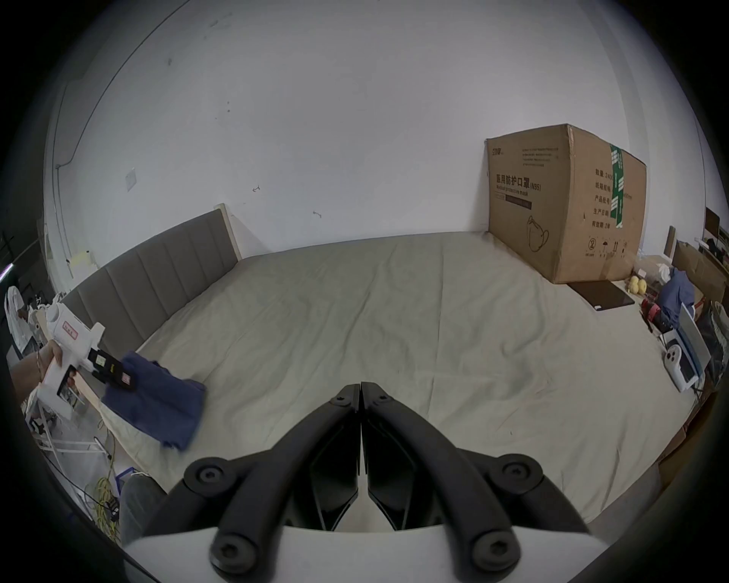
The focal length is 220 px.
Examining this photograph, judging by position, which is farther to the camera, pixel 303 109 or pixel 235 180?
pixel 235 180

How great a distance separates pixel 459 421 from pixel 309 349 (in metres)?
0.33

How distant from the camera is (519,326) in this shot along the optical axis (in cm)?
40.7

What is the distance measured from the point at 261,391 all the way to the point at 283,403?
0.06 m

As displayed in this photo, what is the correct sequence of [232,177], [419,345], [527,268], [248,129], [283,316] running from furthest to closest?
1. [232,177]
2. [248,129]
3. [527,268]
4. [283,316]
5. [419,345]

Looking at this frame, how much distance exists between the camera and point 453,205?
3.296 feet

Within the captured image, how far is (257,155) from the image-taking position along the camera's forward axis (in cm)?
94.4

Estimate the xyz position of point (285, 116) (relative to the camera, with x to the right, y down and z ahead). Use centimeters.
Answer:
(-41.0, -90.9, 82.8)

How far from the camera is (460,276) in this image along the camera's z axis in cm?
63.8

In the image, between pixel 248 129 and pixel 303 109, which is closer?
pixel 303 109

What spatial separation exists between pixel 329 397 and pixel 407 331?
0.22 meters

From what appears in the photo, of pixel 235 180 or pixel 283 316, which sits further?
pixel 235 180

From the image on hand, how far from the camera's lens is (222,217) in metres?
1.08

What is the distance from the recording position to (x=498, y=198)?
0.84 meters

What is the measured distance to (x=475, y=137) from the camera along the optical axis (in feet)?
2.62

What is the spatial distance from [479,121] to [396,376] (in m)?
1.18

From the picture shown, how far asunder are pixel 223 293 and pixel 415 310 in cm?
79.6

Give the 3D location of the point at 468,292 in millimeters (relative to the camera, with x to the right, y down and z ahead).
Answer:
(286, 2, 554)

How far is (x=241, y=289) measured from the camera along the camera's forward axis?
2.655ft

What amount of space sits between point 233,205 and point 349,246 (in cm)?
79.4

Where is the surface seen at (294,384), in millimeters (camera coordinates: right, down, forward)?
(-134, 176, 375)

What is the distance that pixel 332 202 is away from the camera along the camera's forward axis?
1064 mm

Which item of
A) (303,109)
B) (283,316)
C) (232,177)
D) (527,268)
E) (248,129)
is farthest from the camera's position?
(232,177)
